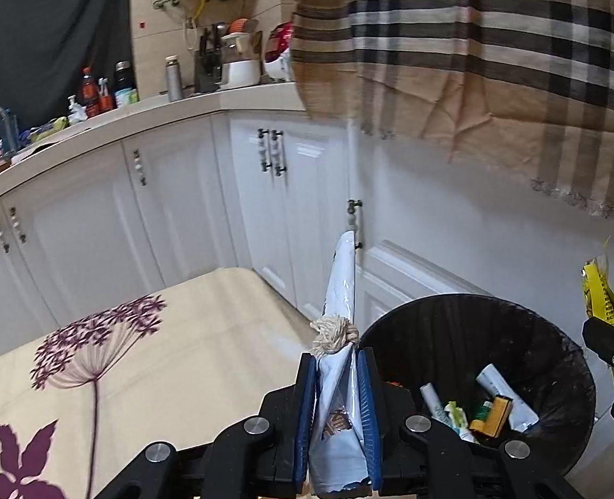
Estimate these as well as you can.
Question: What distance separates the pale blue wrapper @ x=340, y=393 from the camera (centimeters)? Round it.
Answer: Close to 10 centimeters.

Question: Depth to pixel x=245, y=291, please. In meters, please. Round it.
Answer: About 0.31 meters.

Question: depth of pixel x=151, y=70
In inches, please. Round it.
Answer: I'd estimate 48 inches.

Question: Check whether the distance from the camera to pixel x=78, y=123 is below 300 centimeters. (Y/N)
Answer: Y

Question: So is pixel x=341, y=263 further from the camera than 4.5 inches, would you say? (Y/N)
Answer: Y

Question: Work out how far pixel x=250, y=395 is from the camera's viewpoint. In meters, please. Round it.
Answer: 0.20 meters.

